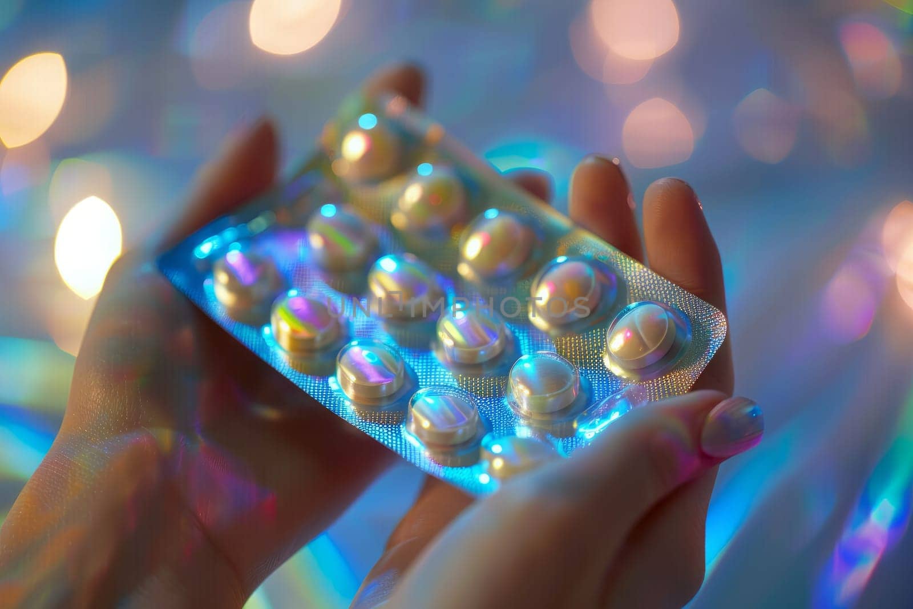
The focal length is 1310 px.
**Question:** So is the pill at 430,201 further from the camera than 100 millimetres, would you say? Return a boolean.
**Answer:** True

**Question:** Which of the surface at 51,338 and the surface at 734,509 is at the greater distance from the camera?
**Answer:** The surface at 51,338.

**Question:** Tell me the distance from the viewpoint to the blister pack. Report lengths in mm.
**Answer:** 220 millimetres.

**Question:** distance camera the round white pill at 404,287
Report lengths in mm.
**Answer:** 219 millimetres.

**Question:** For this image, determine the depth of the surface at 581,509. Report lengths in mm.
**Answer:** 175 millimetres.

